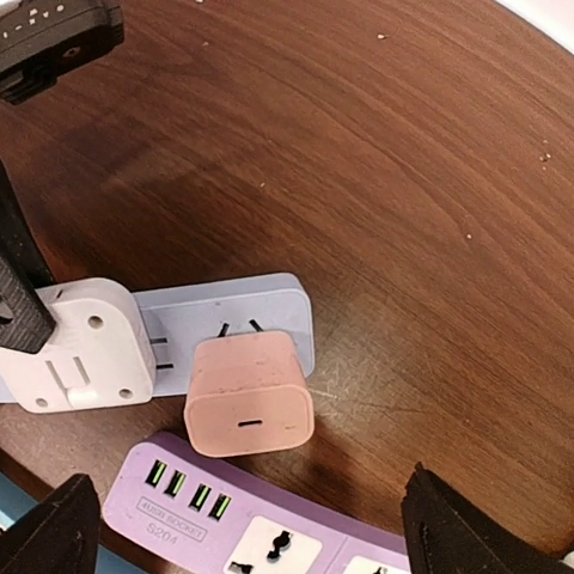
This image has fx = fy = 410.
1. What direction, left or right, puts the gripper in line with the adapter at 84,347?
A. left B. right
A.
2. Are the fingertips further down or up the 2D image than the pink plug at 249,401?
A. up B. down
B.
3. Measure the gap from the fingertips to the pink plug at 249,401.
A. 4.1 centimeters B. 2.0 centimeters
A.
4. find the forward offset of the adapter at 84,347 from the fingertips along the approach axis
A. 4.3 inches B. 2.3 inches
B.
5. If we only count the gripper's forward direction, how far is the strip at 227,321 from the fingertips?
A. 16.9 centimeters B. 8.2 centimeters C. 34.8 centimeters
B.
